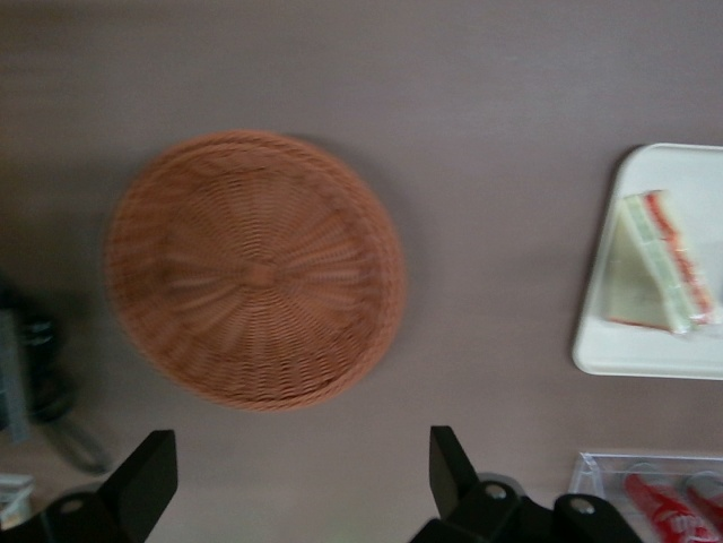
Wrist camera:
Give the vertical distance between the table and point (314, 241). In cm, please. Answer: ~1.8cm.
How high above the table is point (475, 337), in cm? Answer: ~0.0cm.
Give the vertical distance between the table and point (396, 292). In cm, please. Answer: ~5.7cm.
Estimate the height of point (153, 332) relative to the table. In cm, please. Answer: ~4.0cm.
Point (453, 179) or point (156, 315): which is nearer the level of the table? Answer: Point (453, 179).
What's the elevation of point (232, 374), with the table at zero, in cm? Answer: ~2.9cm.
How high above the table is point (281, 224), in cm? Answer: ~1.6cm.
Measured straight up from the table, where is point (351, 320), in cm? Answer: ~2.0cm.
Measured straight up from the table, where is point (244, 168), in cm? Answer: ~1.9cm.
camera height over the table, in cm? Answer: ~45.5cm.
